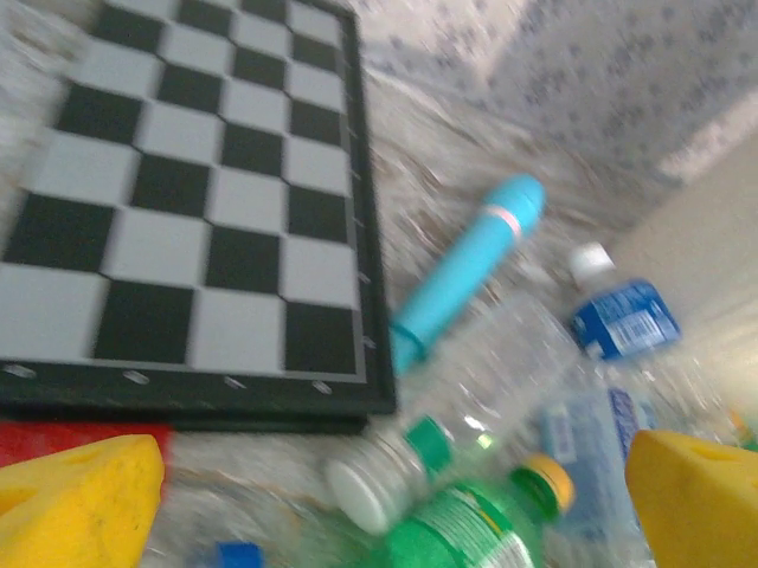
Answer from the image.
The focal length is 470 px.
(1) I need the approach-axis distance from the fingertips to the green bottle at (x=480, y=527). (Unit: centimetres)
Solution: 6.6 centimetres
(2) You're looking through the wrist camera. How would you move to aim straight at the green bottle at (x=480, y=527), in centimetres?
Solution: right 3.9 centimetres; down 10.8 centimetres
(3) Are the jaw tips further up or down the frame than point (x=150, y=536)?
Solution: up
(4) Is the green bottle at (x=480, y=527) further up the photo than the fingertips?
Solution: no
